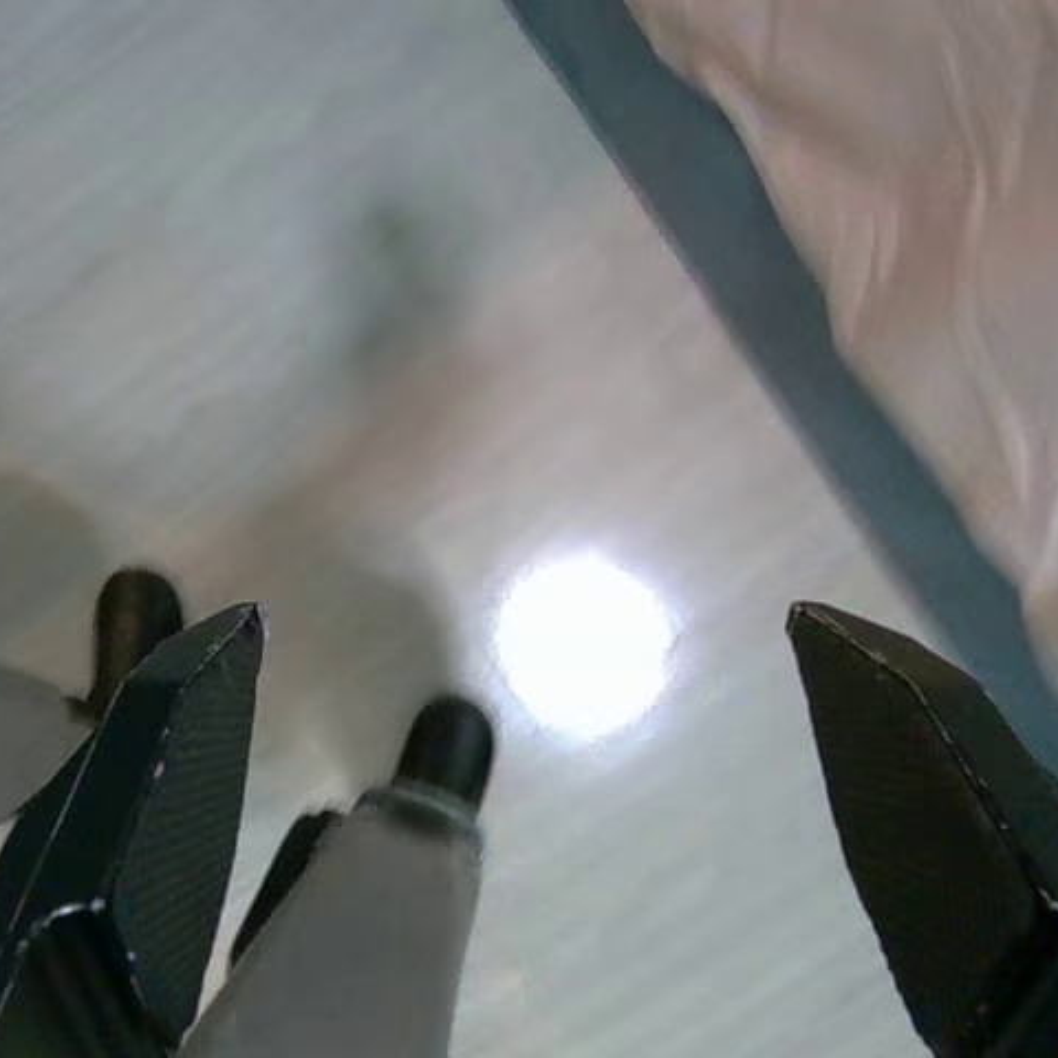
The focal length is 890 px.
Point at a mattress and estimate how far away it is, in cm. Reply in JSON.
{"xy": [933, 245], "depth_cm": 36.1}
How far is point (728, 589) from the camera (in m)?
0.645
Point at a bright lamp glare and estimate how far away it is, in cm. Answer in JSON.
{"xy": [585, 640], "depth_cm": 66.1}
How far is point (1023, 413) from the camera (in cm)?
36.8
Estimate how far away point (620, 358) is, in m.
0.650
